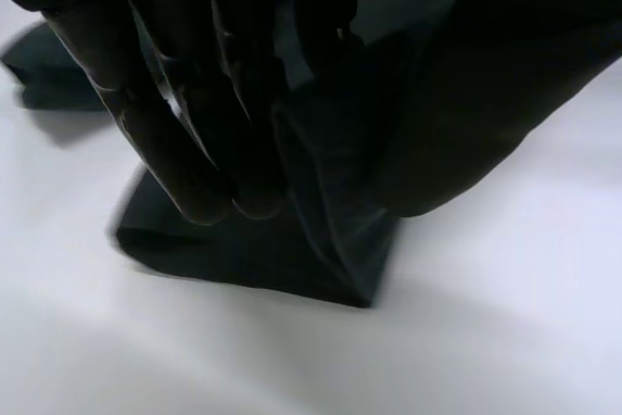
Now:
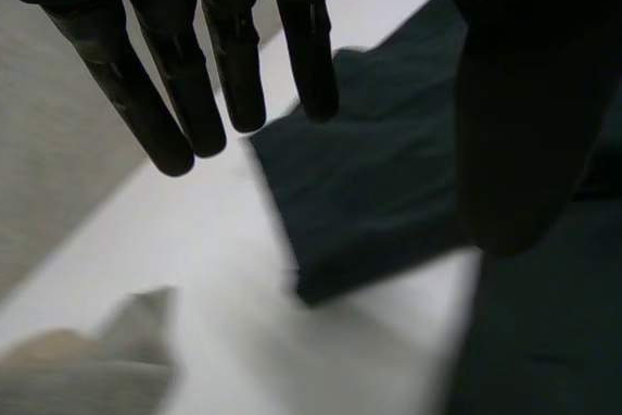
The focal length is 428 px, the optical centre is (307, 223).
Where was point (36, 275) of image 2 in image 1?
out of view
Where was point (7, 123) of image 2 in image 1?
out of view
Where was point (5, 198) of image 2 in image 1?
out of view
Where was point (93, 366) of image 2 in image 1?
out of view
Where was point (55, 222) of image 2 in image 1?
out of view
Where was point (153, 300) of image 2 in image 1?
out of view
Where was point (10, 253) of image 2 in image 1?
out of view
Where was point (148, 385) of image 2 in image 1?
out of view
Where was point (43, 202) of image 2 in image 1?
out of view
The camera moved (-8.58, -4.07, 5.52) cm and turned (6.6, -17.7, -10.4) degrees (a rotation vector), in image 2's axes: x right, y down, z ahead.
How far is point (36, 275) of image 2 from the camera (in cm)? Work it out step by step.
In image 1: out of view, so can't triangulate
Depth ≈ 55.9 cm
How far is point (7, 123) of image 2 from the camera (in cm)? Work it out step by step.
In image 1: out of view, so can't triangulate
Depth ≈ 51.1 cm
